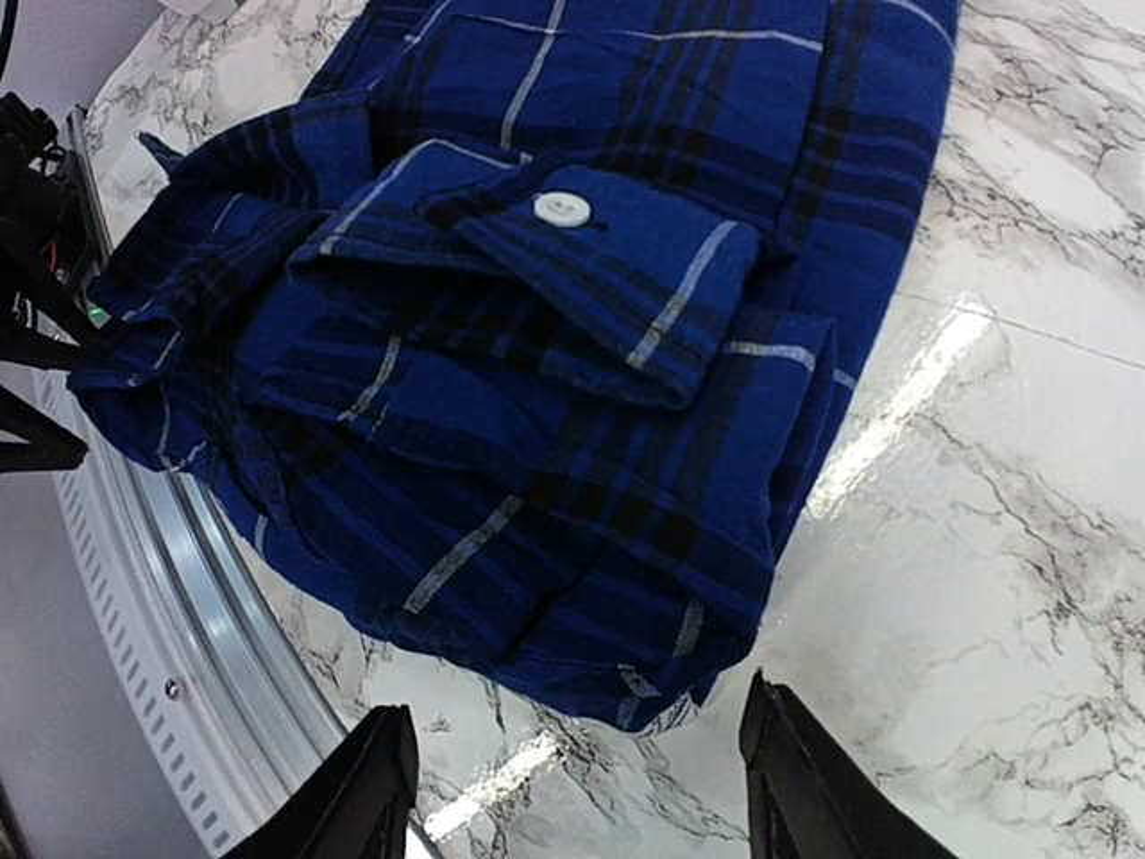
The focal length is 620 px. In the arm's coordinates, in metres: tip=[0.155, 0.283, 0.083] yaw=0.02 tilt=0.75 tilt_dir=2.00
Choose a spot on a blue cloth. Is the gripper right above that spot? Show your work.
Blue cloth: pixel (523, 439)
Spot straight below the gripper: (605, 707)
Error right in the image ≈ -0.011 m
Error up in the image ≈ 0.053 m
Image right, in the arm's axes = (cos(yaw), sin(yaw)) = (cos(0.02), sin(0.02)) = (1.000, 0.020)
Image up, in the arm's axes = (-sin(yaw), cos(yaw)) = (-0.020, 1.000)
Move = error right × image right + error up × image up = -0.011 × (1.000, 0.020) + 0.053 × (-0.020, 1.000) = (-0.012, 0.053) m
Target = tip + move = (0.155, 0.283) + (-0.012, 0.053) = (0.143, 0.336) m
Length of the move = √((-0.012)² + 0.053²) = 0.054 m
Lined up (within 0.02 m)? 0.054 ≥ 0.02, so no
